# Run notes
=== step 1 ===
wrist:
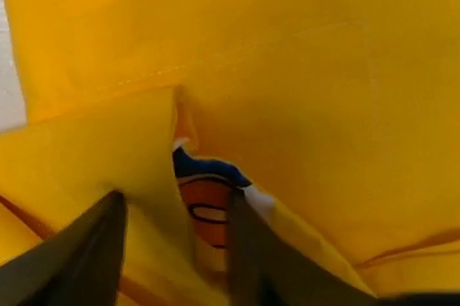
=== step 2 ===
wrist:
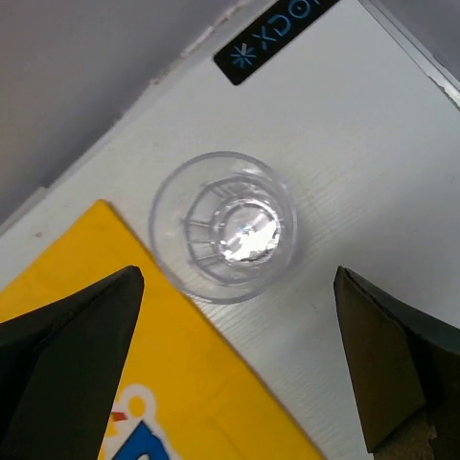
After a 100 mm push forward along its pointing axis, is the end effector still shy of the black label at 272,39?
yes

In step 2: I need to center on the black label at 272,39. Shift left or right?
right

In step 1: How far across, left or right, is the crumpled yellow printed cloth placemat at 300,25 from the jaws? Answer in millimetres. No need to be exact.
right 39 mm

